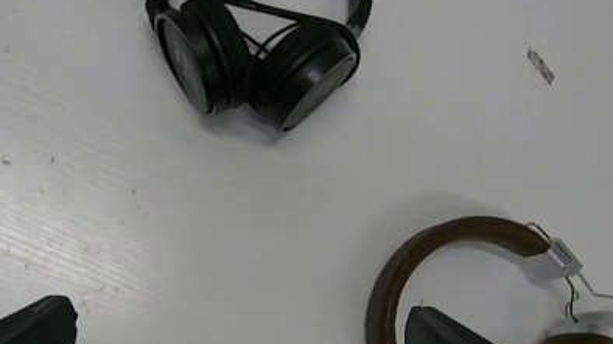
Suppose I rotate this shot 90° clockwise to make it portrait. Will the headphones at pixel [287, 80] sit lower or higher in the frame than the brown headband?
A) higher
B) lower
A
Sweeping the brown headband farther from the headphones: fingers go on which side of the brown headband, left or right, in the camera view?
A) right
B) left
B
